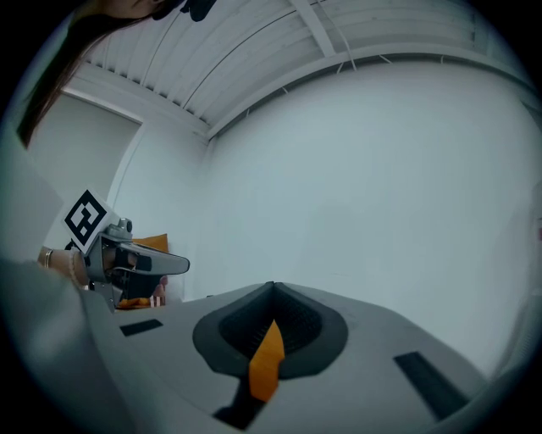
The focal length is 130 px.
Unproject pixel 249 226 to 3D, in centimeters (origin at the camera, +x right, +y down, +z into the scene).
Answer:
(-18.6, 7.1, 92.6)

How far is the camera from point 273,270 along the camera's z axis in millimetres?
731

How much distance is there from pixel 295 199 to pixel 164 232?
150.7cm

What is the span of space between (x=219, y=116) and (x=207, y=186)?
46.18 inches

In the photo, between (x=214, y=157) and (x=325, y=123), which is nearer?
(x=325, y=123)

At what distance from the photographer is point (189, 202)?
1510mm

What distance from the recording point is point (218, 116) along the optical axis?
1599mm

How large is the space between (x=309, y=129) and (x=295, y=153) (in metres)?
0.228

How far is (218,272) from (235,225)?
0.456 meters

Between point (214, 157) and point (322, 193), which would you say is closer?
point (322, 193)

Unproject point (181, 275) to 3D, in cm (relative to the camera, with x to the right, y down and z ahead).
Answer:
(-114.1, 72.0, 129.0)

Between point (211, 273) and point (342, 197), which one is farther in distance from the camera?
point (211, 273)

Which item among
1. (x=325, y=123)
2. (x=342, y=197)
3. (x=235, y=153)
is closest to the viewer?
(x=342, y=197)

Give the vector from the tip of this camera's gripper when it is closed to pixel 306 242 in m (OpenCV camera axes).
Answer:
(0.172, 0.083, 0.554)

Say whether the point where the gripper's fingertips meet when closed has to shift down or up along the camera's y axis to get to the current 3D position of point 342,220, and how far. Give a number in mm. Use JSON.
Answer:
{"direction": "up", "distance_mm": 35}

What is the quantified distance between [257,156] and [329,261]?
1.007m

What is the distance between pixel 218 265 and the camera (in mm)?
1036

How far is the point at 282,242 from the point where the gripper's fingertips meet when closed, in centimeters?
64.3

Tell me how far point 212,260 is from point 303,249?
0.886 metres

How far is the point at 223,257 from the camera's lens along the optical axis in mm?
1026

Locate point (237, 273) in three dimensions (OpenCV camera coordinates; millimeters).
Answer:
(-277, 418, 890)

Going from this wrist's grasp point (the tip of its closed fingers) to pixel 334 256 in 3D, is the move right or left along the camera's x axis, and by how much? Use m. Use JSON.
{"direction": "right", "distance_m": 0.289}

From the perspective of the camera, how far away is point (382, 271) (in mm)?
430

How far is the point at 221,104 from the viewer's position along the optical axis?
140.4cm

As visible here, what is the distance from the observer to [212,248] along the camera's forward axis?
45.19 inches

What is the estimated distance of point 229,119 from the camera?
148.2 centimetres

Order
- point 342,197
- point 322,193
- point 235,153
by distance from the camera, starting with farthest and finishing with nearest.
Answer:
point 235,153
point 322,193
point 342,197
